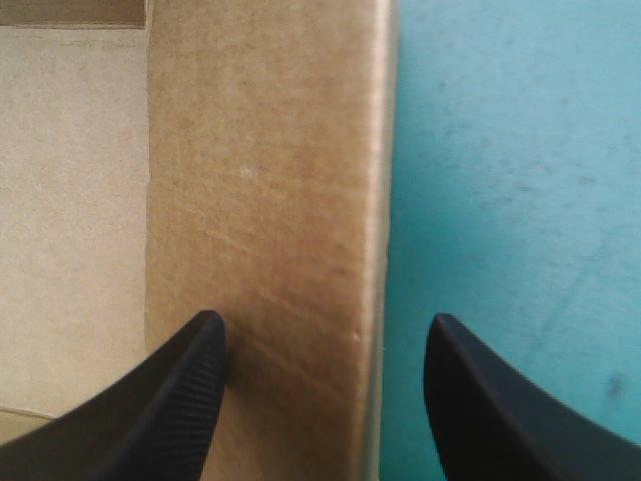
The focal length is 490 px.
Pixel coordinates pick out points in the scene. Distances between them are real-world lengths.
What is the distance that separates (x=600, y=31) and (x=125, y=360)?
0.229 metres

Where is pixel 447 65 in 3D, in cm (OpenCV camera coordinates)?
(4.7, -5.5, 18.1)

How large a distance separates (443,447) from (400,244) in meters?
0.094

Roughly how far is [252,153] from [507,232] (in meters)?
0.109

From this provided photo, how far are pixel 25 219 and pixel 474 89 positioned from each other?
19.8cm

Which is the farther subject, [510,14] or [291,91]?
[510,14]

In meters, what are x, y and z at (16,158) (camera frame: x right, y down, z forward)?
(-0.134, -0.026, 0.221)

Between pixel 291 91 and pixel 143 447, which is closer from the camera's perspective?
pixel 143 447

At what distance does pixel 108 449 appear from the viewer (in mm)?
65

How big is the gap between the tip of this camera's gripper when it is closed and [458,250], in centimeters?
8.5

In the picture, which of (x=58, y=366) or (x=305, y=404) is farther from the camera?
(x=58, y=366)

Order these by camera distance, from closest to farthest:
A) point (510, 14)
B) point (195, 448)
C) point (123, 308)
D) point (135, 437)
point (135, 437) → point (195, 448) → point (510, 14) → point (123, 308)

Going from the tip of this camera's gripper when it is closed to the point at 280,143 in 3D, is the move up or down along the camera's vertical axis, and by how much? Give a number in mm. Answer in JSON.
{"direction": "up", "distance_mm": 48}

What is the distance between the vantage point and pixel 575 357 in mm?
184

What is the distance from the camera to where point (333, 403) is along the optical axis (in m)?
0.097

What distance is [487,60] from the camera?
0.586 feet

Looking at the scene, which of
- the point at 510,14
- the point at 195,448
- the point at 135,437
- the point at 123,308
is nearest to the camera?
the point at 135,437

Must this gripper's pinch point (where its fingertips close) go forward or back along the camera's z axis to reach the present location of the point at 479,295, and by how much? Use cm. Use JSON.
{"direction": "forward", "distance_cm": 6.6}

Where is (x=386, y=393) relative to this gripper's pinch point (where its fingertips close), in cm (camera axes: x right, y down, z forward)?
(2.6, 3.9, 7.8)

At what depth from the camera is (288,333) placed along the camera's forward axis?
0.354ft

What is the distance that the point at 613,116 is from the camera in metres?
0.172

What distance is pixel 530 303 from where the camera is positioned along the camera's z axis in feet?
0.606

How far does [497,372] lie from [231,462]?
7.8cm

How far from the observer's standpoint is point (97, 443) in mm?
67

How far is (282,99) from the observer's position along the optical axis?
108 millimetres

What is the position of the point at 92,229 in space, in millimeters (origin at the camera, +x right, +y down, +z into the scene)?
(-99, 6, 218)

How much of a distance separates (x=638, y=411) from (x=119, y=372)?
21.0 cm
